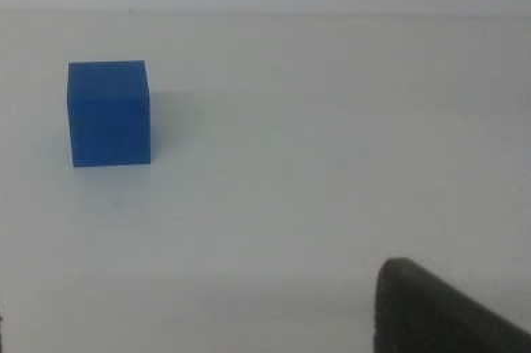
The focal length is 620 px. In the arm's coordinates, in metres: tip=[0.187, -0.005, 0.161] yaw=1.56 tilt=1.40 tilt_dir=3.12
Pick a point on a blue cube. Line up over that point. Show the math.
Blue cube: at (107, 112)
Spot straight below the gripper: below the picture
Error right in the picture ≈ -0.039 m
Error up in the picture ≈ 0.250 m
Picture right, in the arm's axes = (cos(yaw), sin(yaw)) = (cos(1.56), sin(1.56)) = (0.011, 1.000)
Picture up, in the arm's axes = (-sin(yaw), cos(yaw)) = (-1.000, 0.011)
Move = error right × picture right + error up × picture up = -0.039 × (0.011, 1.000) + 0.250 × (-1.000, 0.011) = (-0.250, -0.036) m
Goal = tip + move = (0.187, -0.005) + (-0.250, -0.036) = (-0.063, -0.041) m
Length of the move = √((-0.250)² + (-0.036)²) = 0.253 m
Lined up before moving (within 0.02 m)? 0.253 ≥ 0.02, so no
